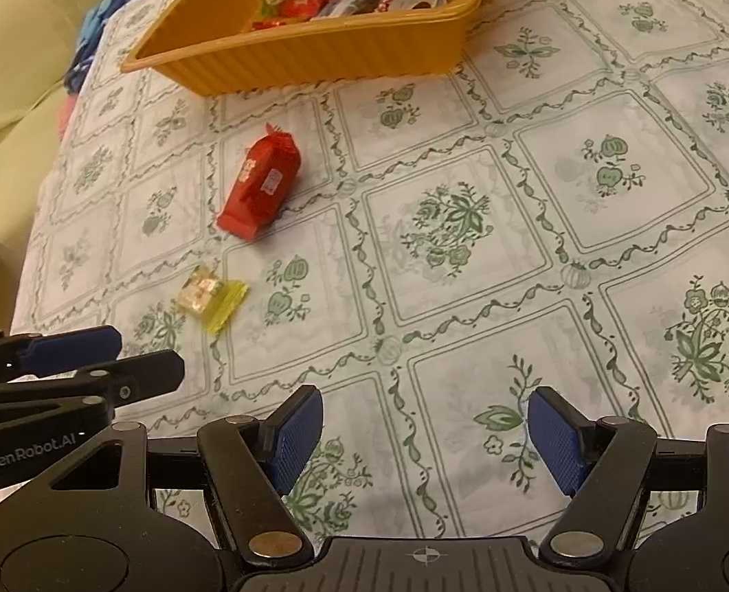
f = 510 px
Prompt: So which is further, pixel <260, 80> or pixel <558, 371>?
Response: Pixel <260, 80> is the more distant one.

Prompt: So which is further, pixel <107, 433> or pixel <193, 399>?
Response: Pixel <193, 399> is the more distant one.

Prompt: So which is further, pixel <461, 315> or pixel <525, 60>?
Response: Pixel <525, 60> is the more distant one.

Prompt: Tell me the distance between the camera and pixel <369, 410>. Report lengths in millimetres.
Response: Close to 216 mm.

Prompt: Distance between pixel <558, 371> and pixel <525, 60> please
Report lengths in millimetres.
Response: Close to 193 mm.

Prompt: Please determine how far apart pixel <461, 315> and pixel <260, 80> are. Report lengths in millimetres.
Response: That's roughly 233 mm.

Prompt: Roughly how far is pixel <369, 410> from pixel <193, 399> in the actual scene (millimetres)?
Response: Straight line: 96 mm.

